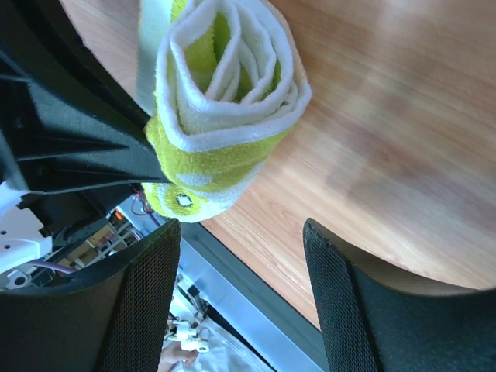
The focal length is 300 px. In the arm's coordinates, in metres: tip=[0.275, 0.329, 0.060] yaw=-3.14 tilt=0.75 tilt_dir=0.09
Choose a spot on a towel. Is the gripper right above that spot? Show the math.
Towel: at (233, 91)
Spot straight below the gripper: (298, 173)
Gap right in the picture ≈ -0.013 m
Gap up in the picture ≈ 0.067 m
Picture right, in the arm's axes = (cos(yaw), sin(yaw)) = (cos(-3.14), sin(-3.14)) = (-1.000, -0.002)
Picture up, in the arm's axes = (-sin(yaw), cos(yaw)) = (0.002, -1.000)
Move = gap right * picture right + gap up * picture up = -0.013 * (-1.000, -0.002) + 0.067 * (0.002, -1.000) = (0.013, -0.067) m
New position = tip + move = (0.275, 0.329) + (0.013, -0.067) = (0.288, 0.262) m
Distance to move = sqrt(0.013^2 + (-0.067)^2) = 0.068 m
Lined up (within 0.02 m)? 0.068 >= 0.02, so no
